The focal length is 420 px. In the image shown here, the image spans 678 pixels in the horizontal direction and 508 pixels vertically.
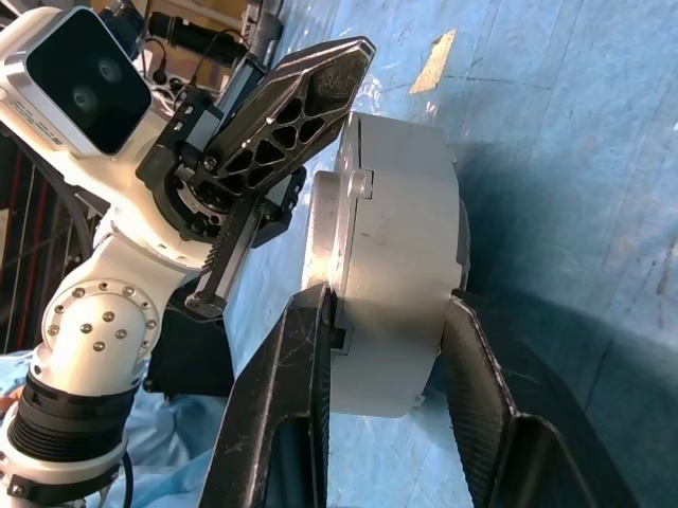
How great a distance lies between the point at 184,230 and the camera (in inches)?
6.50

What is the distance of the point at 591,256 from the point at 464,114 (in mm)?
76

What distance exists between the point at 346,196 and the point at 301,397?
0.049 meters

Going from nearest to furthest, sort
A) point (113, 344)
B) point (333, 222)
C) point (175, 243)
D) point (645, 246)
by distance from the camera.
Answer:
point (645, 246) → point (333, 222) → point (175, 243) → point (113, 344)

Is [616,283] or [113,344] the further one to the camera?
[113,344]

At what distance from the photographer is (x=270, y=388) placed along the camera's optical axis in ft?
0.215

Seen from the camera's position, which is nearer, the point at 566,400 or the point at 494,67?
the point at 566,400

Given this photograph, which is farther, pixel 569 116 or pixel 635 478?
pixel 569 116

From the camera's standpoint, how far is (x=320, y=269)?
0.102 m

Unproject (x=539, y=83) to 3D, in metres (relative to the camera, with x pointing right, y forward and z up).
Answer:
(0.059, 0.118, 0.049)

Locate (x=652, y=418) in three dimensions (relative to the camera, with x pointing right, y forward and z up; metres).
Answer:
(0.059, 0.076, -0.030)

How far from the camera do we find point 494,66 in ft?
0.453

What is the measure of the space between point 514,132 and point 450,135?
0.034 meters

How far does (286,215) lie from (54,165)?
8.8 centimetres

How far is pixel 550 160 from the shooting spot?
10.9 cm

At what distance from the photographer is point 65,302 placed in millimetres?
199

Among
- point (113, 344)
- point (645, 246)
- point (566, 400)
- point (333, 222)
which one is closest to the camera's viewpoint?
point (566, 400)

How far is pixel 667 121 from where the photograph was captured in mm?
85

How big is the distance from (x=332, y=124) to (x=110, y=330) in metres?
0.158

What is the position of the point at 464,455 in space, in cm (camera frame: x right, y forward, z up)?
(2.4, 7.6, -3.7)

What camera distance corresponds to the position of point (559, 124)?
108 millimetres

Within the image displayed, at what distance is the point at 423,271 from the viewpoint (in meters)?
0.091

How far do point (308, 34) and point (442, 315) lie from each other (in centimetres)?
40.4
